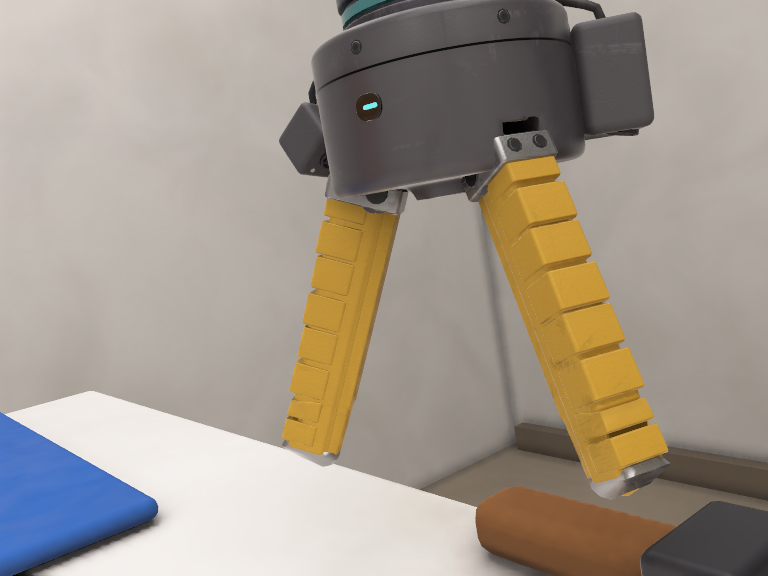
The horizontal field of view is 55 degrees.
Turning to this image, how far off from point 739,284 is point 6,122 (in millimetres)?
1724

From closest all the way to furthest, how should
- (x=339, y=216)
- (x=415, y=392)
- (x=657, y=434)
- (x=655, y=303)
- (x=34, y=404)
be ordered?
1. (x=657, y=434)
2. (x=339, y=216)
3. (x=34, y=404)
4. (x=655, y=303)
5. (x=415, y=392)

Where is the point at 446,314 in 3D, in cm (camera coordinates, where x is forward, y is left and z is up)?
(232.4, -19.8, -8.4)

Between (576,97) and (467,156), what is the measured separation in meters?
0.049

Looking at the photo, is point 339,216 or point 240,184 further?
point 240,184

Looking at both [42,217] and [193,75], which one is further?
[193,75]

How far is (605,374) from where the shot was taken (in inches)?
7.83

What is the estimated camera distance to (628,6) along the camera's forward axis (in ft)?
6.187

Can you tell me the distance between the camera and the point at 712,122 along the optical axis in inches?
69.96

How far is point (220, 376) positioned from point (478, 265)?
38.00 inches

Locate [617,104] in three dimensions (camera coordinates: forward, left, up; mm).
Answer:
(233, -74, 58)

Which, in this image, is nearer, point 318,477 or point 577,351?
point 577,351

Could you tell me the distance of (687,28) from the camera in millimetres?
1779

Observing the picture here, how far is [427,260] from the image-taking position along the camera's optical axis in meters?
2.279

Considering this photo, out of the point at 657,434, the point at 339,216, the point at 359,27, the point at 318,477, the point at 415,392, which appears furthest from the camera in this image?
the point at 415,392

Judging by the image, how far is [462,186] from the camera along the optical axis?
9.51 inches

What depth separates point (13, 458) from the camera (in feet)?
1.617

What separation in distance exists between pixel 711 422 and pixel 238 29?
1.604m

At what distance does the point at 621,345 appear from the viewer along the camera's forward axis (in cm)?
210.4

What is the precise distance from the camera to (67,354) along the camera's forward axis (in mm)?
1624

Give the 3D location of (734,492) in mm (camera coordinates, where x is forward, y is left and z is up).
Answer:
(1868, -890, -519)

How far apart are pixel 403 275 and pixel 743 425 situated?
1001mm

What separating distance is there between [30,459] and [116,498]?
0.142 metres
